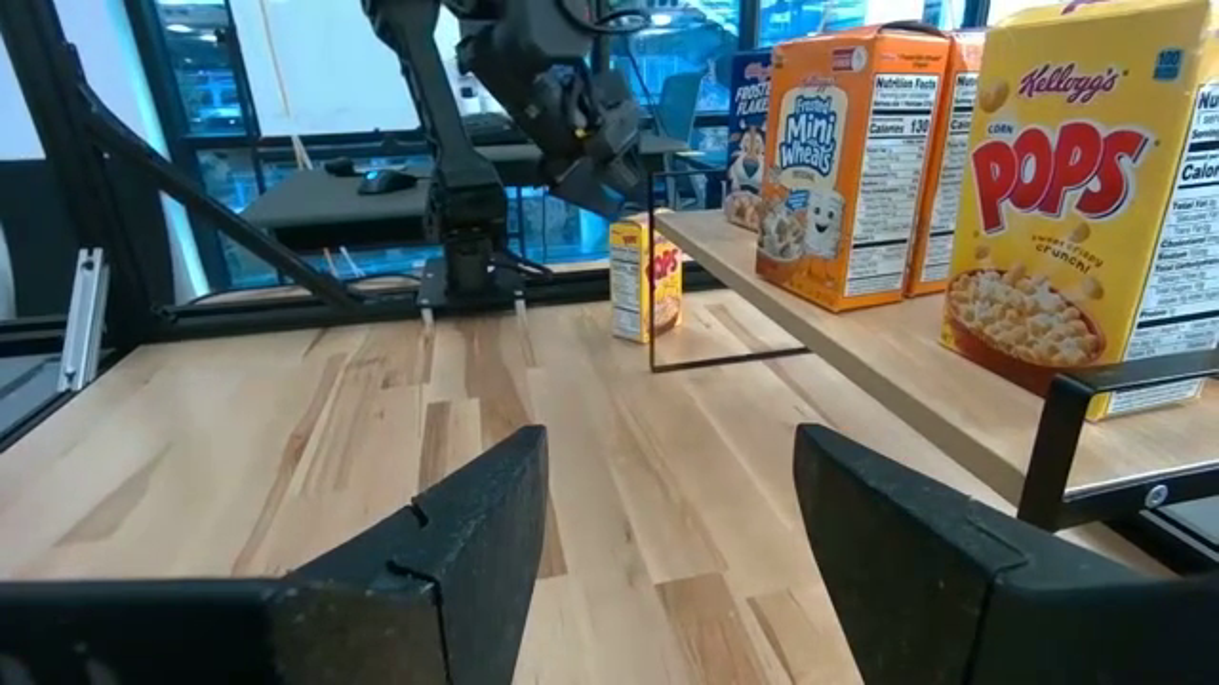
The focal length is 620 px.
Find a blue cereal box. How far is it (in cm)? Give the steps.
Location: (751, 63)
Edge pixels: (740, 224), (752, 51)
Span in the image = sqrt((752 - 740)^2 + (224 - 51)^2) = 173 px
Actual span: about 11.9 cm
Depth = focal length * actual span / span in the image = 620 * 11.9 / 173 = 42.6 cm
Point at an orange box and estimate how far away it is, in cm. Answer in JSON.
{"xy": [959, 94], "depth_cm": 27.0}
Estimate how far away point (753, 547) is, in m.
0.36
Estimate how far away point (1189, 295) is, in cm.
18.5
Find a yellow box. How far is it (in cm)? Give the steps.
Location: (629, 231)
Edge pixels: (646, 215), (646, 341)
Span in the image = 341 - 215 = 126 px
Actual span: about 13.0 cm
Depth = focal length * actual span / span in the image = 620 * 13.0 / 126 = 64.0 cm
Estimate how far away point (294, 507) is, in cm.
40.5
